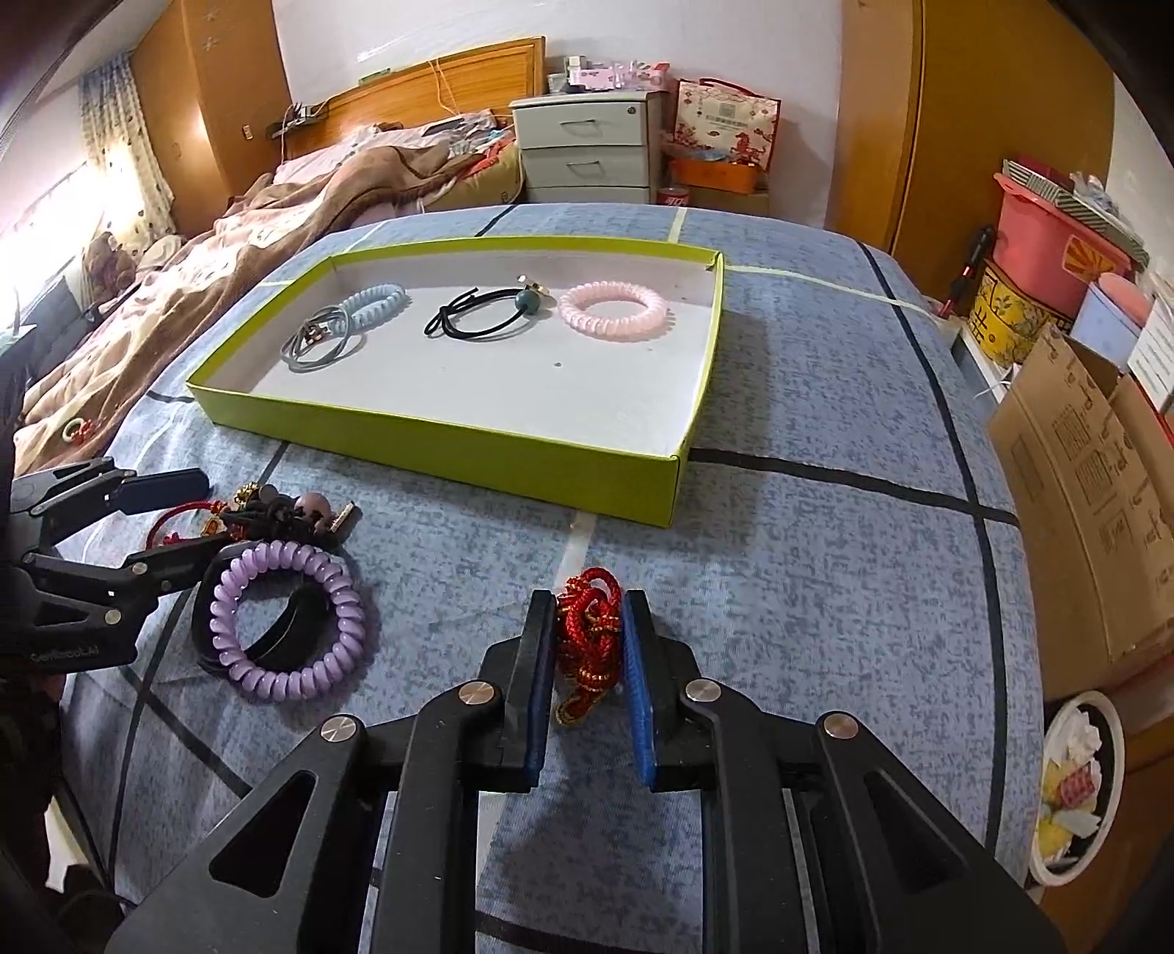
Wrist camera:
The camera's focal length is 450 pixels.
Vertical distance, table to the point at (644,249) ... 2.7 cm.
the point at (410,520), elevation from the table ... 0.0 cm.
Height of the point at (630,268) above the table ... 1.6 cm.
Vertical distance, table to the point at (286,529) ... 2.0 cm.
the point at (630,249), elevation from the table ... 2.6 cm.
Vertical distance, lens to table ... 12.3 cm.
